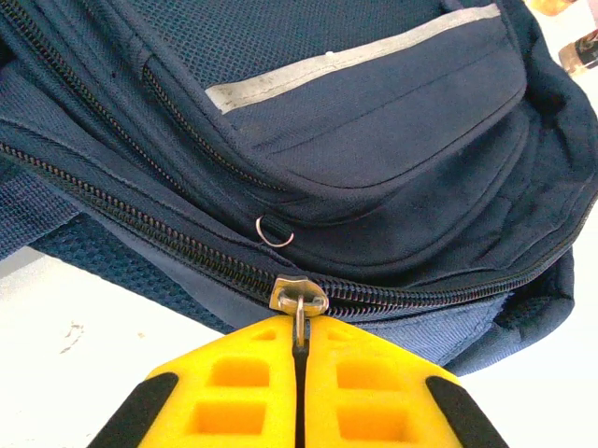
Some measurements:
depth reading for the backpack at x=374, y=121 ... 15cm
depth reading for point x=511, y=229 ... 17cm
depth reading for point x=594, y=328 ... 32cm
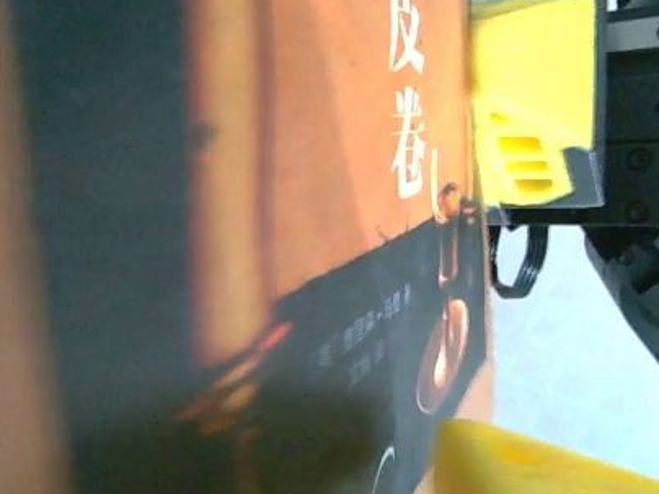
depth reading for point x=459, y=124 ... 13cm
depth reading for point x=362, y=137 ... 9cm
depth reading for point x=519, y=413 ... 70cm
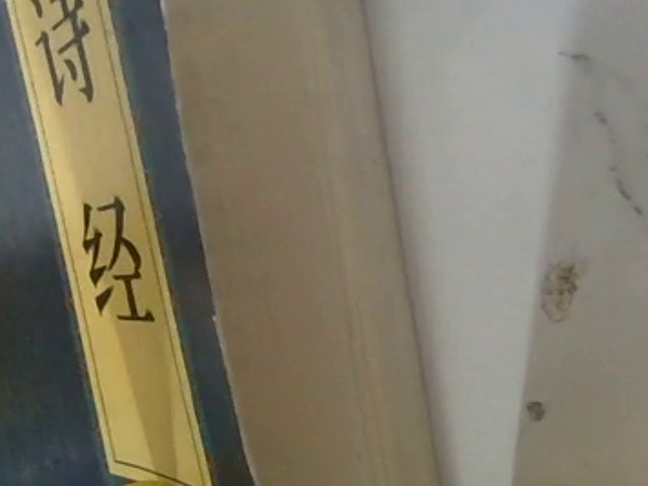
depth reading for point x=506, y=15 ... 9cm
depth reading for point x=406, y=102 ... 9cm
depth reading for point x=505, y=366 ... 9cm
